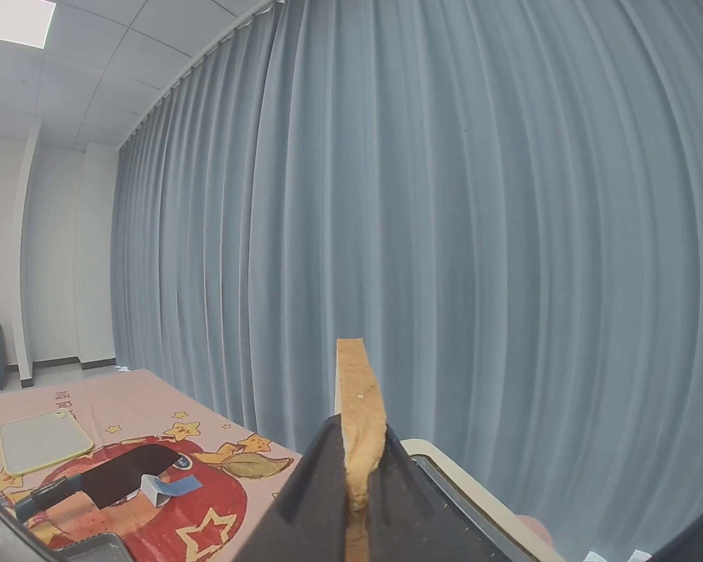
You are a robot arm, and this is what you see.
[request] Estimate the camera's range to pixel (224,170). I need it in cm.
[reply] 133 cm
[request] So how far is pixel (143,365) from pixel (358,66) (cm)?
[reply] 288 cm
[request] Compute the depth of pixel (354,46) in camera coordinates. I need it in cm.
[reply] 95 cm
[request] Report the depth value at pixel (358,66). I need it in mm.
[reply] 948 mm
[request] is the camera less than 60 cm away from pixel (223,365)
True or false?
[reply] False
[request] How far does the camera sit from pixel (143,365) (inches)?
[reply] 85 in
